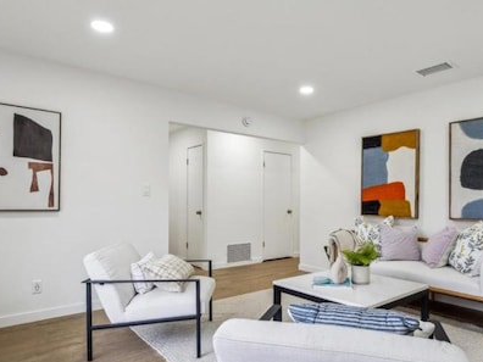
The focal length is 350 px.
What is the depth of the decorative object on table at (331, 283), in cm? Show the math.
Edge pixels: (312, 281), (351, 283)
Actual span ≈ 31.9 cm
Span in the image = sqrt((351 - 312)^2 + (283 - 281)^2) = 39 px
Depth = focal length * actual span / span in the image = 350 * 31.9 / 39 = 286.3 cm
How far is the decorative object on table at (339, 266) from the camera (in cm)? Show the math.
Edge pixels: (340, 252), (338, 283)
Actual span ≈ 26.0 cm
Span in the image = sqrt((340 - 338)^2 + (283 - 252)^2) = 31 px
Depth = focal length * actual span / span in the image = 350 * 26.0 / 31 = 293.5 cm
